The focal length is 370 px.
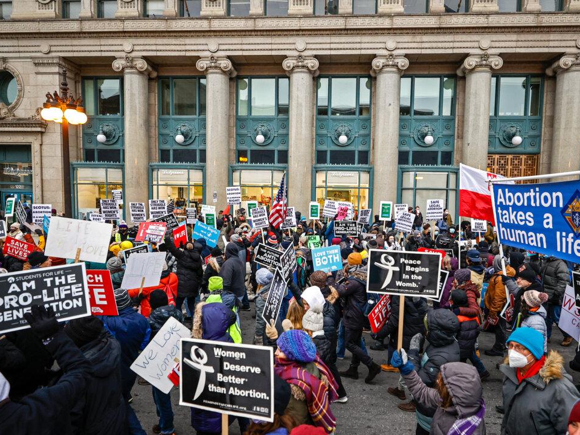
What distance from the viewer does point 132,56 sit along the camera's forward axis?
74.5 feet

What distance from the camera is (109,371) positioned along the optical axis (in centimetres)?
330

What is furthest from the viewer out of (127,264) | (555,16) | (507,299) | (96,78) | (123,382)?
(96,78)

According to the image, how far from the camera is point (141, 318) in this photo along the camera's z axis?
16.0 feet

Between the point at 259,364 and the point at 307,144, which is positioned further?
the point at 307,144

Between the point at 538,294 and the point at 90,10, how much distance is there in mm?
27277

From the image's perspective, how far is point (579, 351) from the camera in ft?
15.1

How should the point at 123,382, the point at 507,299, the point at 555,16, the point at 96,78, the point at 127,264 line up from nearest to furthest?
the point at 123,382
the point at 127,264
the point at 507,299
the point at 555,16
the point at 96,78

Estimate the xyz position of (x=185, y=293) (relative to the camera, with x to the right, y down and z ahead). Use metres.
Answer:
(-2.36, 1.73, 8.41)

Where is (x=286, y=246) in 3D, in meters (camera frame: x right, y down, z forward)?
(-0.09, 0.82, 10.43)

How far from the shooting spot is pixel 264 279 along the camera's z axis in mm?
6714

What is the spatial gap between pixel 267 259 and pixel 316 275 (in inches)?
81.1

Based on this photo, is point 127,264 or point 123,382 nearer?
point 123,382

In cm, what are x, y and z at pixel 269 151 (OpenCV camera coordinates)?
(-133, -431, 2445)

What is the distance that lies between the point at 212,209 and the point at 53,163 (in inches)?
559

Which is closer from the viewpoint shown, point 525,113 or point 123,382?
point 123,382

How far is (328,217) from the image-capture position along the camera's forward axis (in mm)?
16831

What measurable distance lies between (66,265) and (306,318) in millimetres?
2939

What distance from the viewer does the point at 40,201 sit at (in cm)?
2371

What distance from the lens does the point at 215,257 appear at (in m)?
9.23

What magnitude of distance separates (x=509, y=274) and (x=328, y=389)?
5913 millimetres

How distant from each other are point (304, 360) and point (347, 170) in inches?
838

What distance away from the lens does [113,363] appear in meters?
3.35
